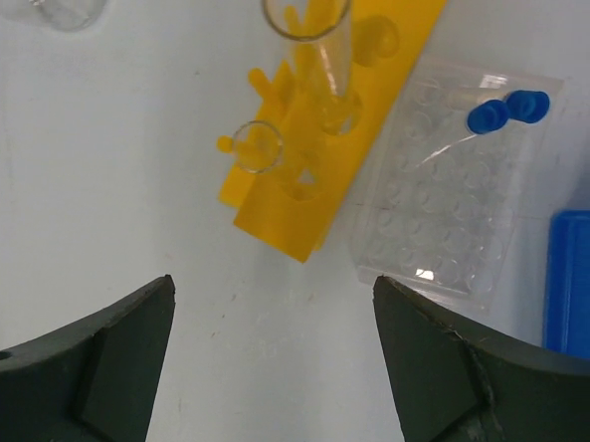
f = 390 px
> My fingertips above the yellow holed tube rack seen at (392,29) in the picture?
No
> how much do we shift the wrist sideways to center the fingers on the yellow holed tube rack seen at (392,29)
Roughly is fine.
Right 2 inches
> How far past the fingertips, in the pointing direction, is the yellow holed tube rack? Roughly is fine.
4 inches
